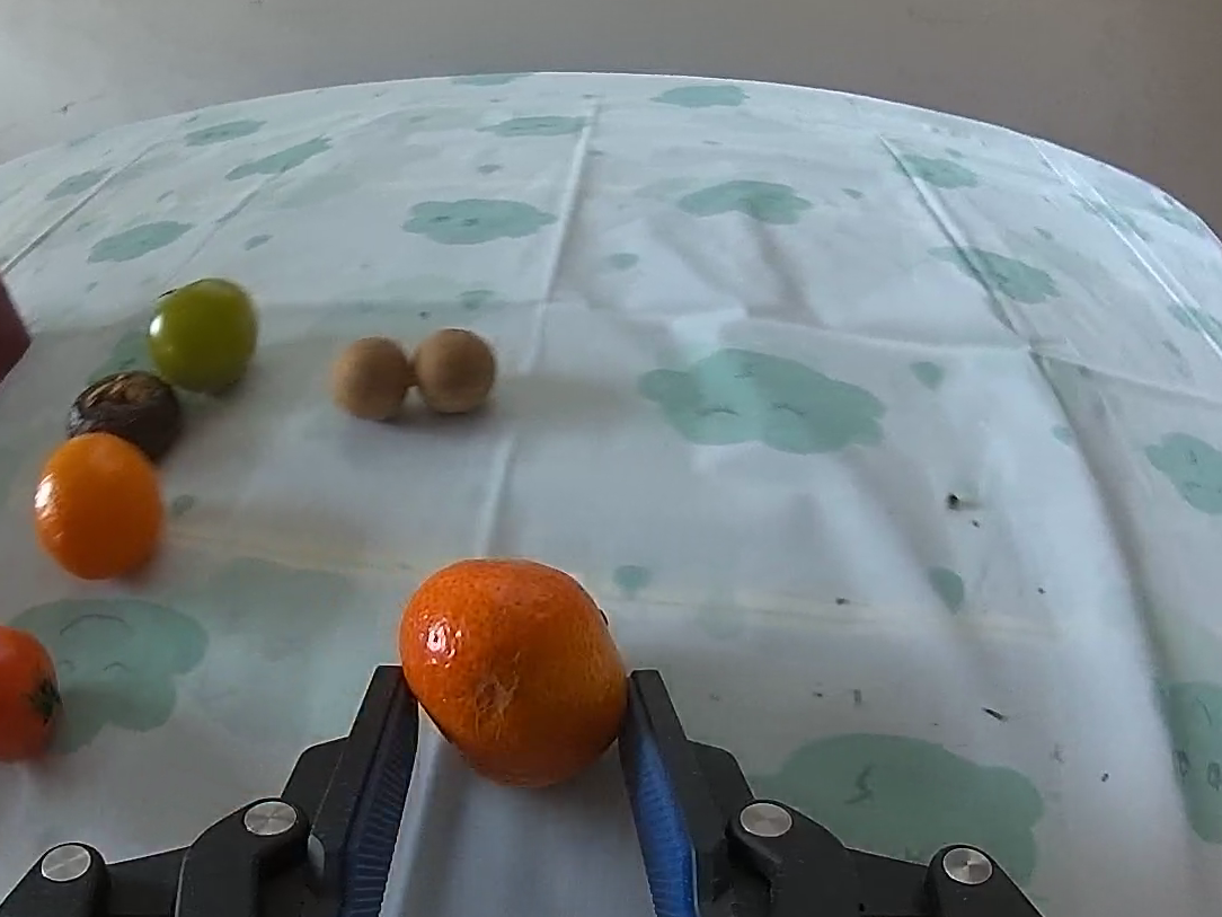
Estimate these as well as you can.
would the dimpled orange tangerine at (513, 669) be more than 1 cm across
Yes

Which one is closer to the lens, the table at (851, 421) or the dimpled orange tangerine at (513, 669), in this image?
dimpled orange tangerine

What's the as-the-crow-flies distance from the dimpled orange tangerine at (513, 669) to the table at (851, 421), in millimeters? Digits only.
132

